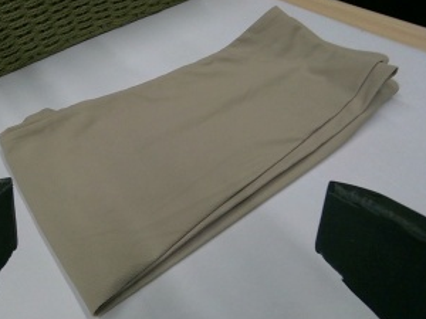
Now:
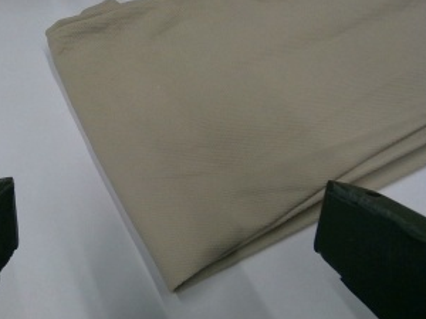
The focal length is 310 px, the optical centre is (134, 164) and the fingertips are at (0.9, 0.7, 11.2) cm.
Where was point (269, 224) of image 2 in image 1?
[156, 259]
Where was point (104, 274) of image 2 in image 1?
[46, 312]
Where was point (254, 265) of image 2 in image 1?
[150, 290]
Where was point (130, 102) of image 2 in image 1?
[63, 183]
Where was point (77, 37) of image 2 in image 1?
[22, 139]
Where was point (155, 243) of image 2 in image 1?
[81, 283]
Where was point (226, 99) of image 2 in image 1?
[131, 174]
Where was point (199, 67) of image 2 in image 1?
[111, 153]
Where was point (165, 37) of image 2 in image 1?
[86, 133]
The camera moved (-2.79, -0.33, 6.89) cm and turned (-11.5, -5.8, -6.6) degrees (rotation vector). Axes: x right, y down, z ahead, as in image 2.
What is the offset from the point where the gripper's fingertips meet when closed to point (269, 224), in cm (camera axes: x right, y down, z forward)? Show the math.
In image 1: (156, 259)
Lens distortion: small
With the camera's turn undone = (156, 259) rotated by (11.5, 5.8, 6.6) degrees = (179, 198)
Shift in x = 179 - 269 = -90 px
Pixels from centre = 179 - 134 = 45 px
Depth = (focal length · move right - pixels from centre · move ahead) / shift = (310 · (-2.79) - 45 · 6.89) / (-90) = (-864.9 - 310.05) / (-90) = -1174.95 / (-90) = 13.1 cm
Right of the camera = (x - centre x) · depth / focal length = (269 - 134) · 13.1 / 310 = 5.7 cm
Down from the camera = (y - centre y) · depth / focal length = (224 - 164) · 13.1 / 310 = 2.5 cm
Offset = (right, down, depth) - fingertips = (5.7, 2.5, 13.1) - (0.9, 0.7, 11.2) = (4.8, 1.8, 1.9) cm
Would closing now pinch that exact spot? no
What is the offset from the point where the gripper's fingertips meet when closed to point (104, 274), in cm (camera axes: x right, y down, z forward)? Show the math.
In image 1: (46, 312)
Lens distortion: small
With the camera's turn undone = (46, 312) rotated by (11.5, 5.8, 6.6) degrees = (72, 231)
Shift in y = 231 - 274 = -43 px
Pixels from centre = 231 - 164 = 67 px
Depth = (focal length · move down - pixels from centre · move ahead) / shift = (310 · (-0.33) - 67 · 6.89) / (-43) = (-102.3 - 461.63) / (-43) = -563.93 / (-43) = 13.1 cm
Right of the camera = (x - centre x) · depth / focal length = (104 - 134) · 13.1 / 310 = -1.3 cm
Down from the camera = (y - centre y) · depth / focal length = (274 - 164) · 13.1 / 310 = 4.6 cm
Offset = (right, down, depth) - fingertips = (-1.3, 4.6, 13.1) - (0.9, 0.7, 11.2) = (-2.2, 3.9, 1.9) cm
Would closing now pinch that exact spot? no
